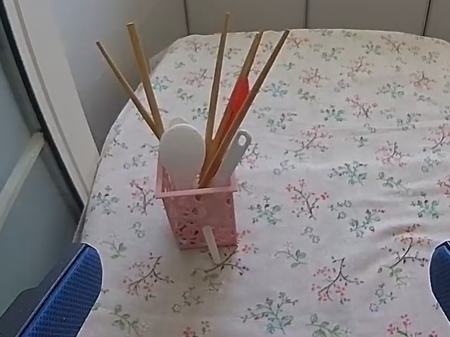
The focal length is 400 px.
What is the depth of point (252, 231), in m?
0.449
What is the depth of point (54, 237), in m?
0.413
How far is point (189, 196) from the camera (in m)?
0.360
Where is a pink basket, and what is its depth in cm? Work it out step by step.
Location: (195, 208)
Opposite edges: (165, 208), (233, 206)
Size in the image = sqrt((233 - 165)^2 + (208 - 206)^2) = 68 px
True size: about 6.8 cm
Depth = focal length * true size / size in the image = 400 * 6.8 / 68 = 40.0 cm
